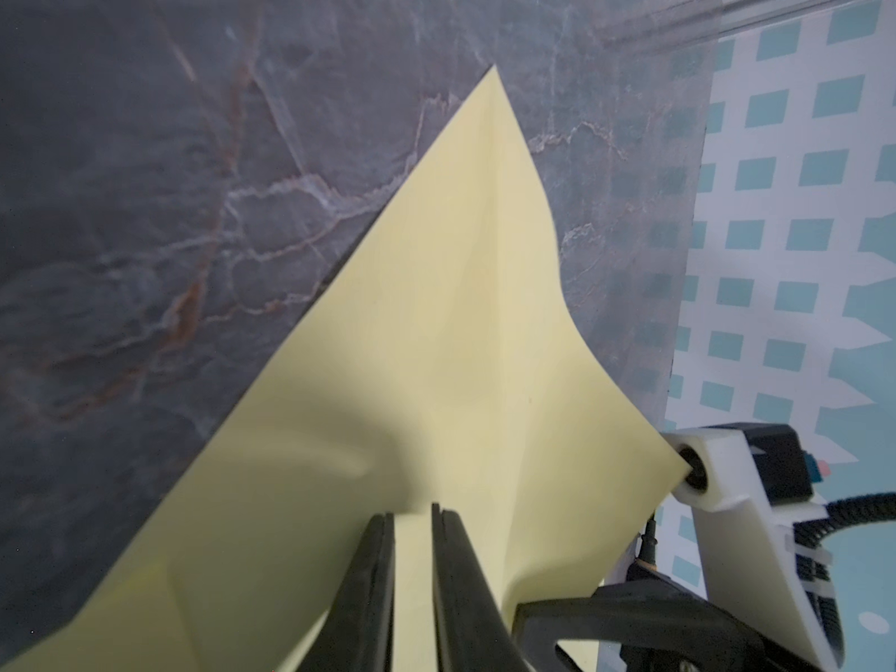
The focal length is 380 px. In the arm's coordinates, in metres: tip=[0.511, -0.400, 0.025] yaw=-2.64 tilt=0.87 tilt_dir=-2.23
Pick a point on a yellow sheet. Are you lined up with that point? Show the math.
Yellow sheet: at (435, 388)
Where the gripper would land, going straight down: (393, 530)
Gap right in the picture ≈ 0.016 m
Gap up in the picture ≈ 0.032 m
Picture right, in the arm's axes = (cos(yaw), sin(yaw)) = (cos(-2.64), sin(-2.64)) = (-0.877, -0.481)
Picture up, in the arm's axes = (-sin(yaw), cos(yaw)) = (0.481, -0.877)
Move = gap right × picture right + gap up × picture up = 0.016 × (-0.877, -0.481) + 0.032 × (0.481, -0.877) = (0.001, -0.036) m
Target = tip + move = (0.511, -0.400) + (0.001, -0.036) = (0.512, -0.436) m
Length of the move = √(0.001² + (-0.036)²) = 0.036 m
Lined up (within 0.02 m)? 0.036 ≥ 0.02, so no
